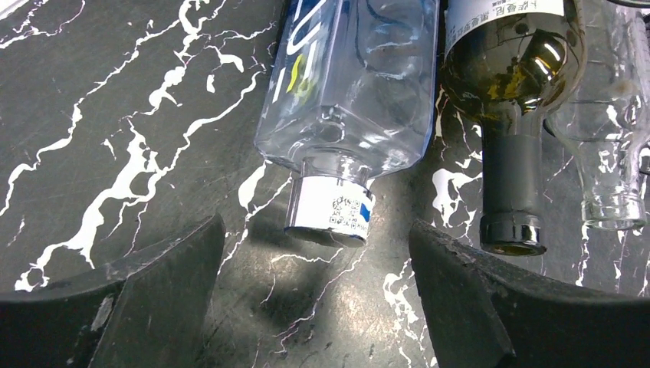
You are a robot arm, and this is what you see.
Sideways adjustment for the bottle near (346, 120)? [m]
Right: 0.012 m.

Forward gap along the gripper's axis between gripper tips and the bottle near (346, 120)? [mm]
Approximately 15 mm.

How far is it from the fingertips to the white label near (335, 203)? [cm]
Approximately 3.0 cm.

